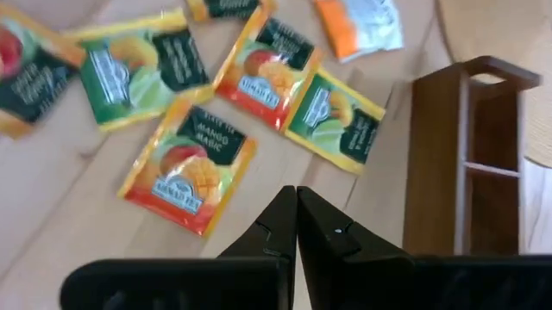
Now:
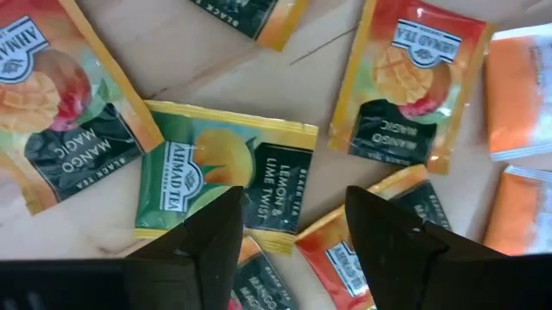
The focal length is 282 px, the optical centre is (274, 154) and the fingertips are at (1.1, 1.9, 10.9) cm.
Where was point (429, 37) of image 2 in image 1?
out of view
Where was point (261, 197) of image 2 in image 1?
[173, 66]
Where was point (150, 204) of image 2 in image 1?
[100, 102]
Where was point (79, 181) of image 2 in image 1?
[40, 105]
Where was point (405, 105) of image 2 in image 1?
out of view
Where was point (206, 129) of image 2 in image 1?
[112, 38]
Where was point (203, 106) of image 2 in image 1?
[104, 24]
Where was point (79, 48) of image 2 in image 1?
out of view
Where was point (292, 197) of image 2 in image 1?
[192, 58]
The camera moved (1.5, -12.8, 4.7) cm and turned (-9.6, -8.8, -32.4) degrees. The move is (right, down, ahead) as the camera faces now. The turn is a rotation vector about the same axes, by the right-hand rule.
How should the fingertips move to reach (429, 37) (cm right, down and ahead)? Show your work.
Same point in image 1: out of view, so can't triangulate
Depth ~ 12.9 cm
Right of the camera = (x - centre x) * depth / focal length = (429 - 274) * 12.9 / 282 = 7.1 cm
Down from the camera = (y - centre y) * depth / focal length = (37 - 154) * 12.9 / 282 = -5.4 cm
From the fingertips = (right, down, depth) - fingertips = (7.1, -5.4, 12.9) - (1.1, 1.9, 10.9) = (6.0, -7.3, 2.0) cm
Between the fingers? no
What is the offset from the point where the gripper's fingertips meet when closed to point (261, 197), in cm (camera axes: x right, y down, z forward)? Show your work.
Same point in image 1: (173, 66)
Lens distortion: small
Corrected for the turn = (173, 66) rotated by (9.6, 8.8, 32.4) degrees = (290, -15)
Parallax in y = -15 - 197 = -212 px
Pixels from centre = -15 - 154 = -169 px
Depth = (focal length * move down - pixels from centre * move ahead) / parallax = (282 * (-12.8) - (-169) * 4.7) / (-212) = (-3609.6 - (-794.3)) / (-212) = -2815.3 / (-212) = 13.3 cm
Right of the camera = (x - centre x) * depth / focal length = (261 - 274) * 13.3 / 282 = -0.6 cm
Down from the camera = (y - centre y) * depth / focal length = (197 - 154) * 13.3 / 282 = 2.0 cm
From the fingertips = (right, down, depth) - fingertips = (-0.6, 2.0, 13.3) - (1.1, 1.9, 10.9) = (-1.7, 0.1, 2.4) cm
Between the fingers? no
